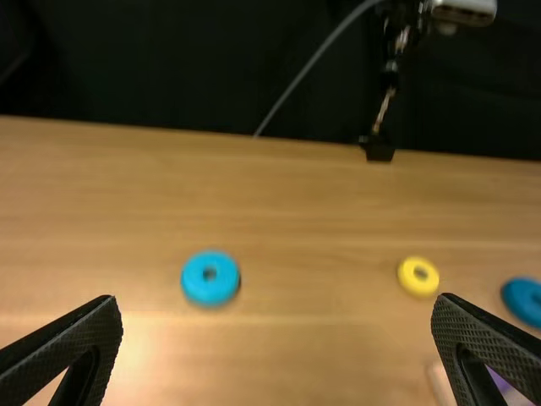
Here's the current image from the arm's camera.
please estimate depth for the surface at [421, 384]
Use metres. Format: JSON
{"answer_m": 0.313}
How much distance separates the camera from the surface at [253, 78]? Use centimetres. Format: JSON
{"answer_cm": 62.1}
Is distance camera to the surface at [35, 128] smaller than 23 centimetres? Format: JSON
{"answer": false}
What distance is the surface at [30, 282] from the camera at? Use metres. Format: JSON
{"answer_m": 0.334}
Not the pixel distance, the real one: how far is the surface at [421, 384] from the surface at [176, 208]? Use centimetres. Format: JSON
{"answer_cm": 34.2}
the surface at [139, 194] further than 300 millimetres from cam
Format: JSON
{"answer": true}
